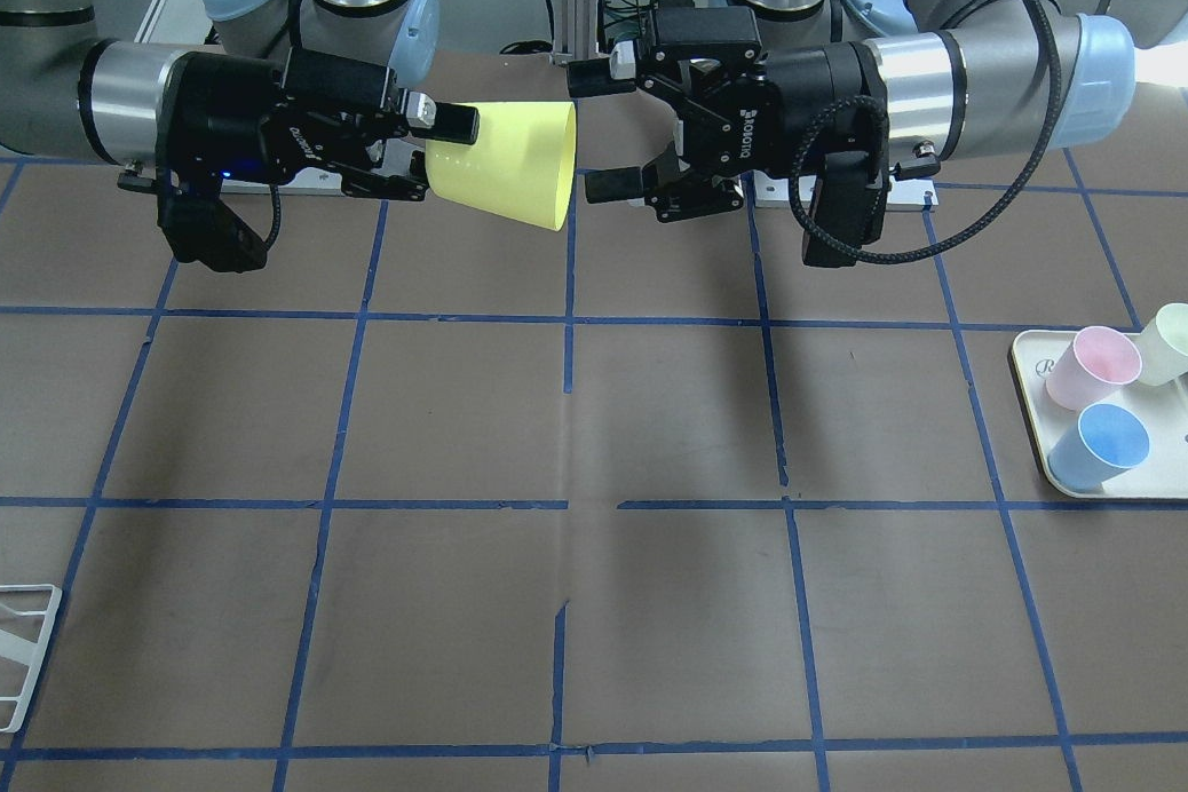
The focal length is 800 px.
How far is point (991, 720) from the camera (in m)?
0.766
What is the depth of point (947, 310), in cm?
99.8
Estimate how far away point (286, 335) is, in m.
0.942
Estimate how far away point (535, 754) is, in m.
0.731
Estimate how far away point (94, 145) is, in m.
0.482
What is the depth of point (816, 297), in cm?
100.3
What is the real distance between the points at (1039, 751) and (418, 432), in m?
0.701
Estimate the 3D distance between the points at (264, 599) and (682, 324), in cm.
54.7
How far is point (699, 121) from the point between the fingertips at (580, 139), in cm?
7.5
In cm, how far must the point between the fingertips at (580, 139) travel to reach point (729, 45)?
11.1
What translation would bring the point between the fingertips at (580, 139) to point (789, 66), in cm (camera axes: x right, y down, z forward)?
12.0, -3.0, -3.5
